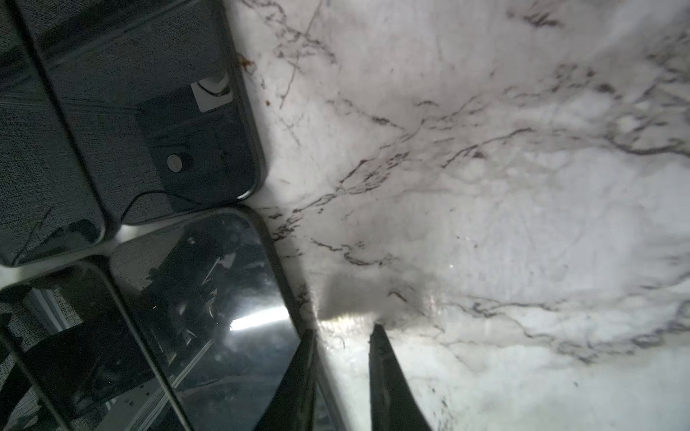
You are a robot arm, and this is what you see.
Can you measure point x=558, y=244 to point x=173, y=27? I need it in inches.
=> 5.9 inches.
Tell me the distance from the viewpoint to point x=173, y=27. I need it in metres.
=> 0.079 metres.
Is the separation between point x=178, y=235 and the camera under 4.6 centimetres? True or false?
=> False.
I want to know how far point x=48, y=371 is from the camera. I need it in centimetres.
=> 11.9 centimetres.
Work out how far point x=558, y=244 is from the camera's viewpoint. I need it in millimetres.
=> 87 millimetres.
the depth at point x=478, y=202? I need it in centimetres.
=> 8.7 centimetres.
